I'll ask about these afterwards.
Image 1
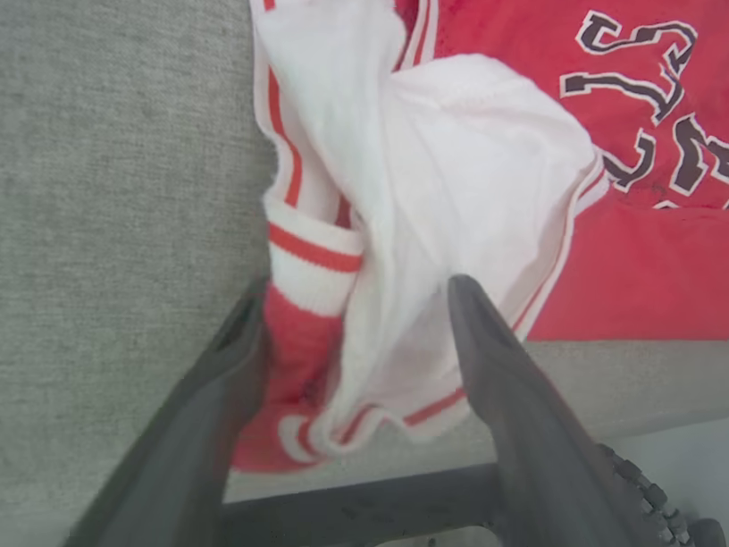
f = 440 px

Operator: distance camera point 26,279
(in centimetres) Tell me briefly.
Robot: Looks like 12.3 cm.
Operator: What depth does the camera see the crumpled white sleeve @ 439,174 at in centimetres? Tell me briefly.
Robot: It's roughly 11.8 cm from the lens.
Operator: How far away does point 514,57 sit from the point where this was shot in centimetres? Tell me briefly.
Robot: The depth is 17.3 cm.
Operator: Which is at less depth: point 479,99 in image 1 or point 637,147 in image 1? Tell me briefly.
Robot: Point 479,99 in image 1, I think.
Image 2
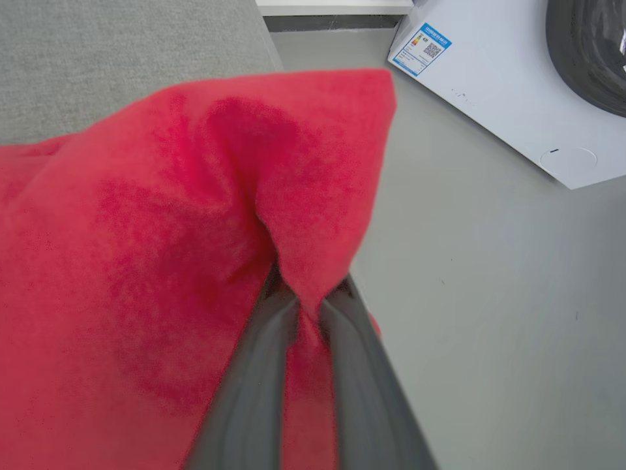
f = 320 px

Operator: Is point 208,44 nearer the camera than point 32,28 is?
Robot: nope
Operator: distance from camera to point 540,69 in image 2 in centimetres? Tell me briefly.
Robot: About 53.6 cm from the camera.
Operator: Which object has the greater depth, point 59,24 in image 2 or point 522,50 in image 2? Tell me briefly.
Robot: Point 522,50 in image 2.
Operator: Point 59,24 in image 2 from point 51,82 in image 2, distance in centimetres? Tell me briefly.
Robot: Somewhere around 3.8 cm.
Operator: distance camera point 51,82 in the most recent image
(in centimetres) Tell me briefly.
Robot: 14.7 cm or so.
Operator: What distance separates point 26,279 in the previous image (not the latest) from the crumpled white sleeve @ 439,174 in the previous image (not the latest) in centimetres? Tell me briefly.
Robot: My estimate is 11.8 cm.
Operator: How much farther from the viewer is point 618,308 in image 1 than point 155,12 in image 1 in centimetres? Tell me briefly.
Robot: Close to 7.0 cm.
